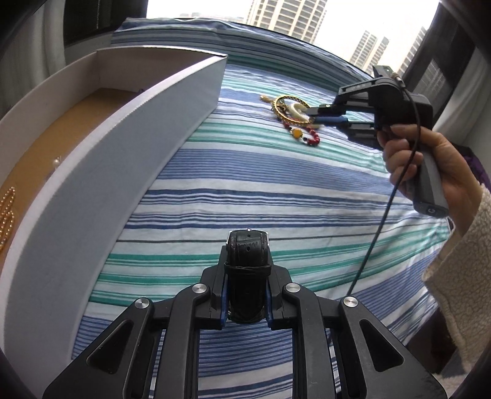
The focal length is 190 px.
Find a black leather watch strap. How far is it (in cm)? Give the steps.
Pixel: (248, 270)
Edges: (226, 274), (267, 278)
Apparent size = sqrt((267 - 226)^2 + (278 - 274)^2) = 41 px
Real size ≈ 1.9 cm
Depth = focal length * real size / apparent size = 190 * 1.9 / 41 = 8.8 cm
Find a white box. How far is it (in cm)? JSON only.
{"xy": [123, 172], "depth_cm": 13.2}
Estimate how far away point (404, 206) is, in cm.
30.3
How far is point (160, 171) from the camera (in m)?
0.206
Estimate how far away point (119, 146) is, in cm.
11.3
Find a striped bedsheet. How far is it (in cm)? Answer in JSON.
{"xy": [245, 190], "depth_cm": 22.2}
